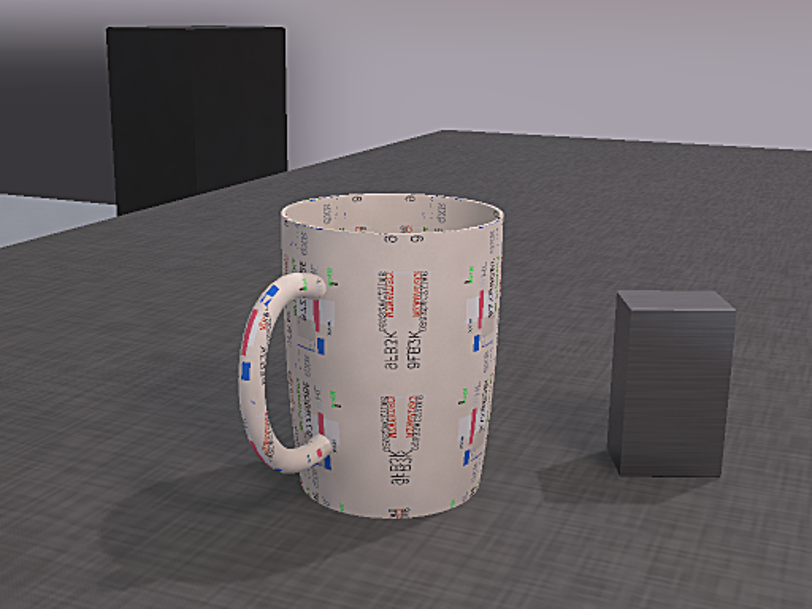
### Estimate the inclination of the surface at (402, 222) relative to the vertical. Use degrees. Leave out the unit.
0

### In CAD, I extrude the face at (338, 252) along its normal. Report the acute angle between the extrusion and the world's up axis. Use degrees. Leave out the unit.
90

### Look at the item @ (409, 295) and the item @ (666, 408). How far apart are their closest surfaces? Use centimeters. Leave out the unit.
5.9

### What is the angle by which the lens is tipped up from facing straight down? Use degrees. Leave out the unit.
75

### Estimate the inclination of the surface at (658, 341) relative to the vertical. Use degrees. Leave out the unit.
0

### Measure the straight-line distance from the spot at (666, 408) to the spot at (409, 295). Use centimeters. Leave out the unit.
14.3

